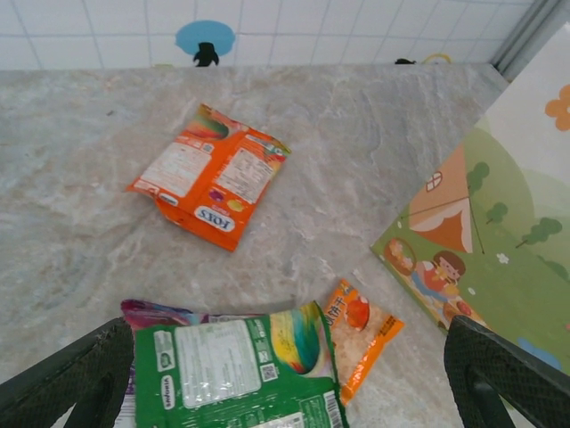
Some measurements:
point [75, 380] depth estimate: 71 mm
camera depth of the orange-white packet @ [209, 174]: 393 mm
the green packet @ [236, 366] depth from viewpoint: 266 mm
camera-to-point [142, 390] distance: 246 mm
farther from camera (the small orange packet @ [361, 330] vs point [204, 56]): point [204, 56]
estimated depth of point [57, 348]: 294 mm
